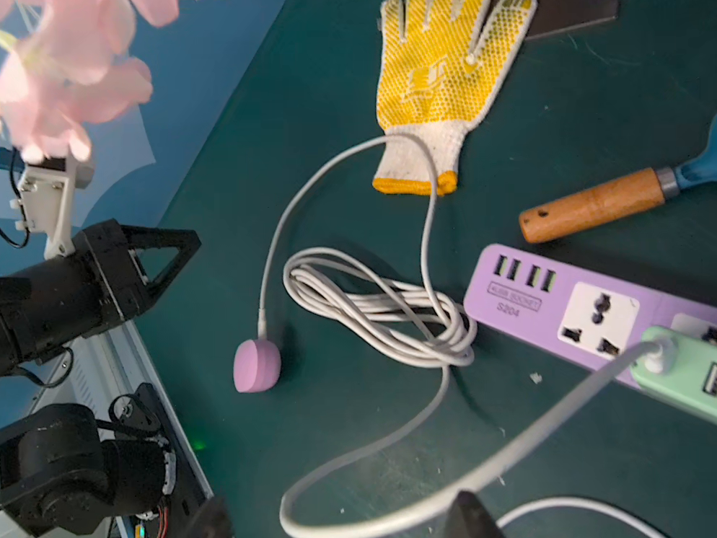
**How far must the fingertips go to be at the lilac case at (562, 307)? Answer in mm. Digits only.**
234

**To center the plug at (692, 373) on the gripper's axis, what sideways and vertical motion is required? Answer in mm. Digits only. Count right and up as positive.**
[151, -47]

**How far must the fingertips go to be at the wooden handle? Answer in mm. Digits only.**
276

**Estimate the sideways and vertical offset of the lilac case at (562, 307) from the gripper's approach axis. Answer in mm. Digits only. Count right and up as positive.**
[134, -67]

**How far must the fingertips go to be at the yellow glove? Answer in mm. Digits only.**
390

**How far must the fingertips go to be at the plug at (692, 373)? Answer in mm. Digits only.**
187

